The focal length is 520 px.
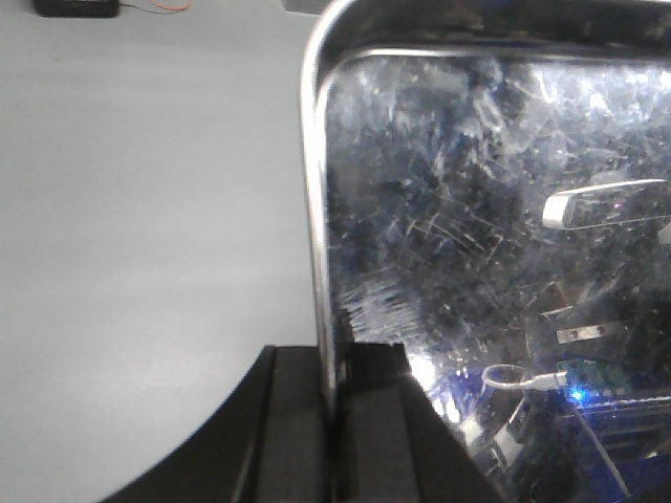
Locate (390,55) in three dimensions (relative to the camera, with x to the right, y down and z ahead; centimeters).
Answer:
(1.9, -4.9, 14.6)

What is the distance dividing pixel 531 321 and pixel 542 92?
7.5 centimetres

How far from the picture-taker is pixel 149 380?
1.195 m

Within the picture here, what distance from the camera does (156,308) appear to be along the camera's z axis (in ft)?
4.167

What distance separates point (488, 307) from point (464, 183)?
0.138 ft

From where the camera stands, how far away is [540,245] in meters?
0.177

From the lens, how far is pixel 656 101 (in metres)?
0.177

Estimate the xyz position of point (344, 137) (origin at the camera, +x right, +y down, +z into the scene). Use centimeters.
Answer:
(0.6, -2.6, 15.0)

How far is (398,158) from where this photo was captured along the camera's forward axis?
0.508ft

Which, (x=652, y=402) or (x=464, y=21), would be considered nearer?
(x=464, y=21)

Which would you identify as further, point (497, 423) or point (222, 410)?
point (497, 423)

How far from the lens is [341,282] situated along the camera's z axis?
0.154 metres

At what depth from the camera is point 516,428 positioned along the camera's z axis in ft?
0.587

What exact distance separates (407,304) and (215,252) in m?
1.269

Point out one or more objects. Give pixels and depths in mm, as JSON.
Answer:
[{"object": "silver tray", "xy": [493, 210], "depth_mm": 170}]

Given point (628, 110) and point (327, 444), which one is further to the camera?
point (628, 110)

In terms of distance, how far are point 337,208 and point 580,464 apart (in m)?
0.130

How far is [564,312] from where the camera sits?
7.18 inches
